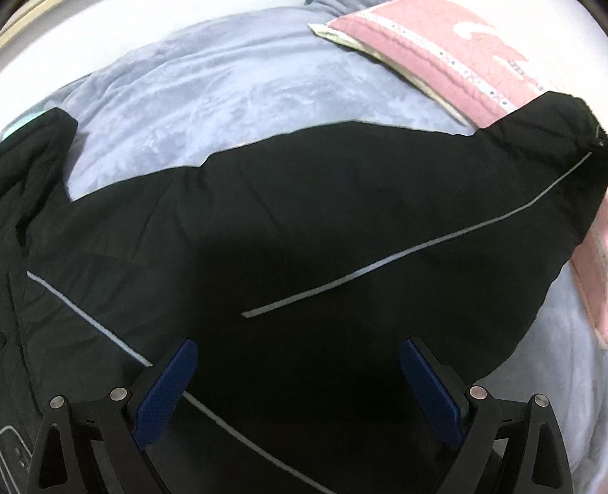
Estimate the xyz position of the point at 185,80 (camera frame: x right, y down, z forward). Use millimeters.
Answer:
(-156, -227, 261)

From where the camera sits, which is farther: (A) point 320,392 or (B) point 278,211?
(B) point 278,211

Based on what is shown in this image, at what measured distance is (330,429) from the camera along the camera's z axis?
0.345 ft

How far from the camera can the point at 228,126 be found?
23.0cm

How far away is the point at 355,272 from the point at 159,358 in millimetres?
123

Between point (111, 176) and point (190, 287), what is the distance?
0.553 feet

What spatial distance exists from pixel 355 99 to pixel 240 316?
27.9cm

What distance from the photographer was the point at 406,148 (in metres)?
0.209

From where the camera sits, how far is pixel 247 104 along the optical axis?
249mm

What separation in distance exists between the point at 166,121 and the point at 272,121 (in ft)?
0.399

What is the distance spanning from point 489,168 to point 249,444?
0.328 m

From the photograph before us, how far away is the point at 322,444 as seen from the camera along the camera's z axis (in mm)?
101

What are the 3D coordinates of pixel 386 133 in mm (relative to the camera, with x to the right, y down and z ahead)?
(77, -108, 216)

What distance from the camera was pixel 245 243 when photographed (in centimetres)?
15.1

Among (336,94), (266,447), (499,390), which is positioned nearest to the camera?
(266,447)

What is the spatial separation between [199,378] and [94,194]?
6.87 inches

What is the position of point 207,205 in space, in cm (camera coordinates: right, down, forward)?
(-6.5, -2.9, 16.3)

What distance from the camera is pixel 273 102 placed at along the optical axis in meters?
0.253

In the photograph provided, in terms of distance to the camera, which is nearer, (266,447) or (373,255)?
(266,447)

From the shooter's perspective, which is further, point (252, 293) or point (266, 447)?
point (252, 293)

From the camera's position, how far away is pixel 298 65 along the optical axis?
299mm

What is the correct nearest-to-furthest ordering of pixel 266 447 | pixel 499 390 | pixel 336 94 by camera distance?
pixel 266 447 → pixel 499 390 → pixel 336 94

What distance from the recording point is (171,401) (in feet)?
0.246
